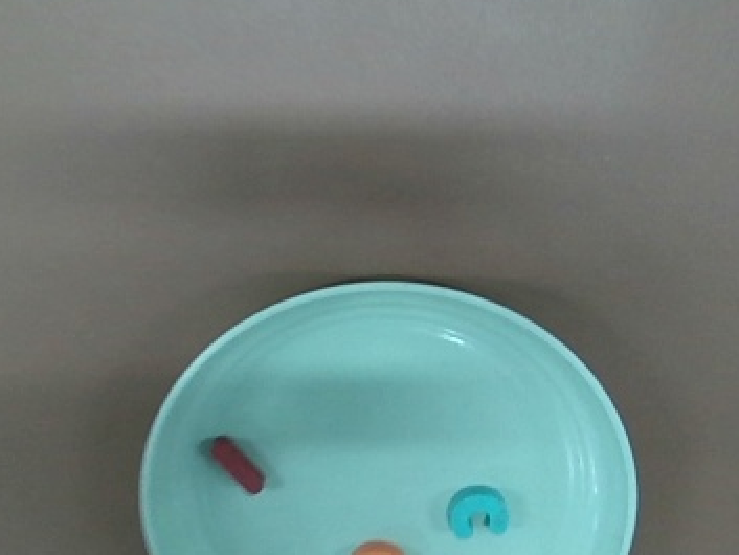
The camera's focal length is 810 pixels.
<question>Depth to the green plate at (562, 403), please.</question>
<answer>0.323 m.</answer>
<question>Depth estimate for the surface at (195, 537), please.</question>
<answer>0.336 m.</answer>
<question>Camera distance of the surface at (578, 34)?</question>
<answer>0.296 m.</answer>
<question>What is the Euclidean distance between the green plate at (562, 403) and the surface at (42, 403)?</question>
<answer>0.215 m.</answer>
<question>What is the distance between the camera and the surface at (658, 137)?</question>
<answer>0.305 m.</answer>
